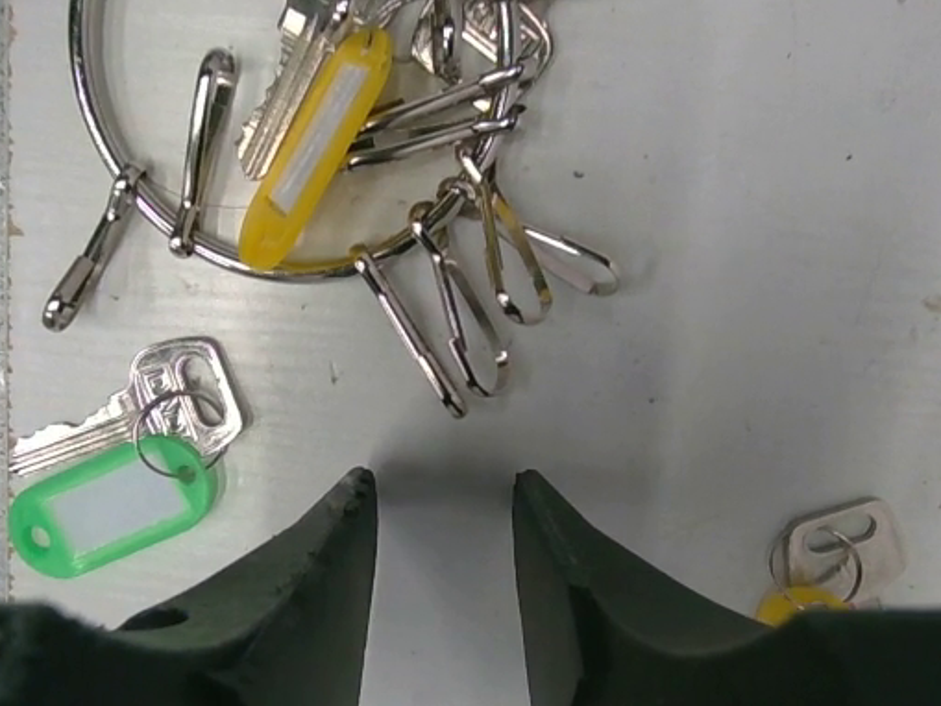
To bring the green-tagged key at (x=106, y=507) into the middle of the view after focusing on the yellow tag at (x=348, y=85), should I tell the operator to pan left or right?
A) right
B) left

B

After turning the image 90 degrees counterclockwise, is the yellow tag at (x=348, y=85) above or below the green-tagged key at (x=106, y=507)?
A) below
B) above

B

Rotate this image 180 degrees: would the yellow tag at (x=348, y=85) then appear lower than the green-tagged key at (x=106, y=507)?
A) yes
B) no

A

